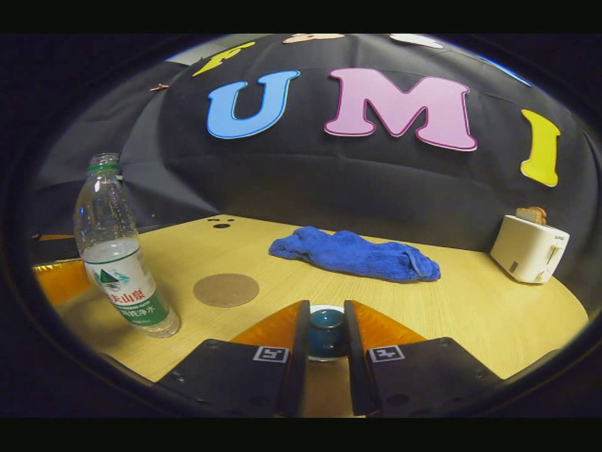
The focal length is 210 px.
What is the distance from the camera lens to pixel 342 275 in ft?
1.195

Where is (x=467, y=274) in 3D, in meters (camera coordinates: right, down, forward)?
(0.381, 0.126, 0.330)

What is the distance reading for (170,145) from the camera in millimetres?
719

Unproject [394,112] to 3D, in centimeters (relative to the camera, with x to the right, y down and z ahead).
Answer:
(23.7, -35.1, 40.9)

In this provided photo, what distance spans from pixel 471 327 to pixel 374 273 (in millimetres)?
218

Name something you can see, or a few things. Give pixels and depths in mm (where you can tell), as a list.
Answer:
- crumpled blue cloth (356, 255): 423 mm
- round brown coaster (226, 289): 304 mm
- white toaster (529, 248)
- table (487, 308): 201 mm
- dark blue teacup lid (325, 329): 113 mm
- bottle (118, 276)

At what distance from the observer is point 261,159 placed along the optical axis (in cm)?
59.9

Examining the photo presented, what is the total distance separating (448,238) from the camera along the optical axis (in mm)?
477

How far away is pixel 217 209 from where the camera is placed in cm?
77.3

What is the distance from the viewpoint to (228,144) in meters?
0.612

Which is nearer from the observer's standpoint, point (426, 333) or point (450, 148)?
point (426, 333)

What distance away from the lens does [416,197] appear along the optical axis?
47.6 cm

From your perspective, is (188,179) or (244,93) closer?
(244,93)

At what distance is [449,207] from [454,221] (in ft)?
0.173

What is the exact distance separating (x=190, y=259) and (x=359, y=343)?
43.2 centimetres

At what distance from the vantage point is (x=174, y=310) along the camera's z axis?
228 mm

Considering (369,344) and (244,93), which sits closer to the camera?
(369,344)

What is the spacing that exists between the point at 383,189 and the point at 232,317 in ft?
1.615
